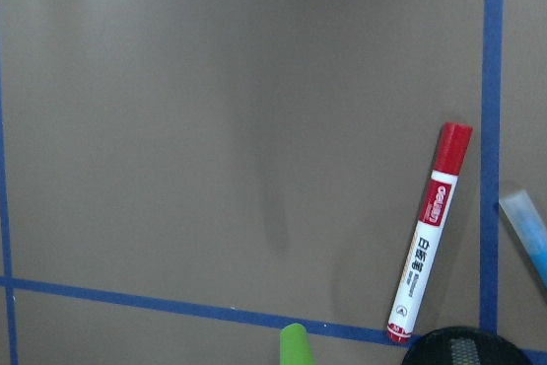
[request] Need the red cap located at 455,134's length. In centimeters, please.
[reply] 2.9 cm
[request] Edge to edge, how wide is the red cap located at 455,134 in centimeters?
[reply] 1.6 cm
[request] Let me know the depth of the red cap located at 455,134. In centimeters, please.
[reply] 26.8 cm
